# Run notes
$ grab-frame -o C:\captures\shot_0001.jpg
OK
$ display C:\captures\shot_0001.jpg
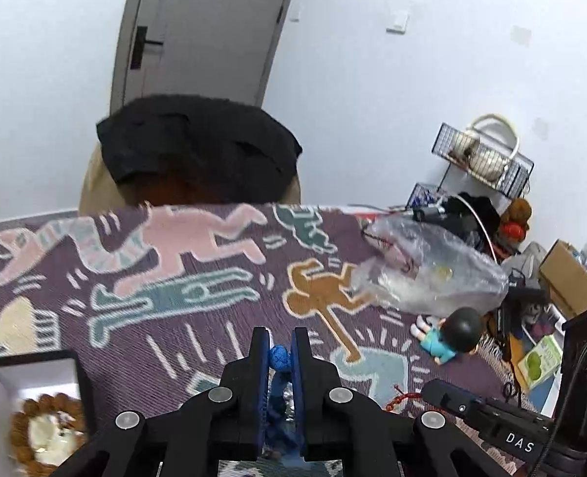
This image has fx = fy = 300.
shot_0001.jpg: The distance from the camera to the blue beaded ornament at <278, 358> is 10.6 centimetres.
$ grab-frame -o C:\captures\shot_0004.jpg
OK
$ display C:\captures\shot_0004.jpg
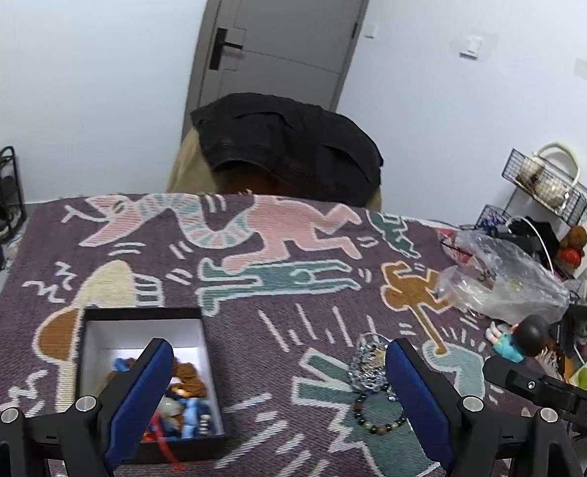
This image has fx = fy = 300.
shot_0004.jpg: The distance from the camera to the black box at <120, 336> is 22.5 centimetres.
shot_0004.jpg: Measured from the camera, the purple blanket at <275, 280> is 38.4 centimetres away.
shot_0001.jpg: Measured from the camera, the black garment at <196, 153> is 63.2 centimetres away.
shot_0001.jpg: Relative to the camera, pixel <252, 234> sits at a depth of 50.5 centimetres.
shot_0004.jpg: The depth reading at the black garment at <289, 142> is 68.2 centimetres.
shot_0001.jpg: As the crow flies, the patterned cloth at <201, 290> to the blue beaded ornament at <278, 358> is 29.4 centimetres.
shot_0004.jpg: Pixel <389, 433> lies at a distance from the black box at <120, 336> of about 26.9 centimetres.
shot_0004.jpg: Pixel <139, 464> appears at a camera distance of 15.6 centimetres.
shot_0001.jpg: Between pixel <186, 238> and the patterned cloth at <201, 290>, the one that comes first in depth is the patterned cloth at <201, 290>.
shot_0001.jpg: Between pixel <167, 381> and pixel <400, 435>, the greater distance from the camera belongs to pixel <167, 381>.
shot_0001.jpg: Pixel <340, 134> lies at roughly 123.3 centimetres from the camera.
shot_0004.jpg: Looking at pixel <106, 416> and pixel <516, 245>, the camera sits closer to pixel <106, 416>.
